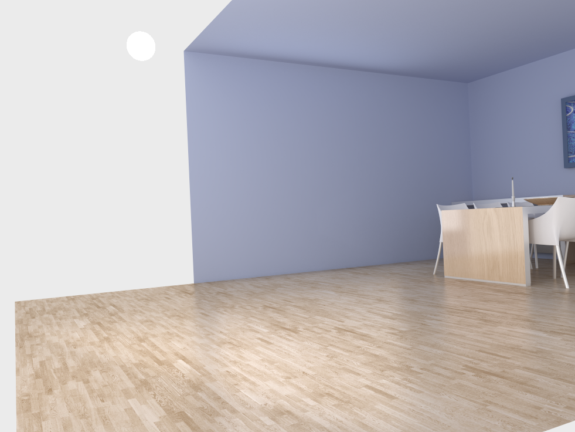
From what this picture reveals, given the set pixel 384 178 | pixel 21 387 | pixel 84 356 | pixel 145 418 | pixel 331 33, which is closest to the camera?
pixel 145 418

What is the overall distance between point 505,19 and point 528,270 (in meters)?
2.68

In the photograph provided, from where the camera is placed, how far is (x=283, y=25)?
17.6 ft

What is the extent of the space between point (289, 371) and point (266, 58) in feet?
16.0

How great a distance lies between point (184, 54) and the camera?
19.8ft

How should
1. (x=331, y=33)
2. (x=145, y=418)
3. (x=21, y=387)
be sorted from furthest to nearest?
(x=331, y=33) > (x=21, y=387) > (x=145, y=418)

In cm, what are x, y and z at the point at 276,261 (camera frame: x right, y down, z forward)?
(-13, 57, 654)

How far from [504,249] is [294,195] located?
2.72 metres

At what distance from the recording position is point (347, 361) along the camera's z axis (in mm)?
2520

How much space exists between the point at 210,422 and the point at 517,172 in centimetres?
677

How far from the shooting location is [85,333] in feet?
11.4

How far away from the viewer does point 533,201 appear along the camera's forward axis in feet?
18.2

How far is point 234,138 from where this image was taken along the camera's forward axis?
6308mm

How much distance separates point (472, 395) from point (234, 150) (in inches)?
187

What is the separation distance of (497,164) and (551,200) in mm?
2419

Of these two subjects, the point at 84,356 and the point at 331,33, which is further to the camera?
the point at 331,33

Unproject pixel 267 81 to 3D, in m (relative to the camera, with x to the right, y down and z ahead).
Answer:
(-0.25, -1.69, 6.54)

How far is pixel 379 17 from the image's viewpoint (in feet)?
17.3

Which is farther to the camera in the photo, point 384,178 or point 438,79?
point 438,79

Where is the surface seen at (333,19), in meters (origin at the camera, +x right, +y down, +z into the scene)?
(0.46, -1.99, 5.28)

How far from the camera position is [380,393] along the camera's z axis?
2054mm

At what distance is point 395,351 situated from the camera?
2.66 meters
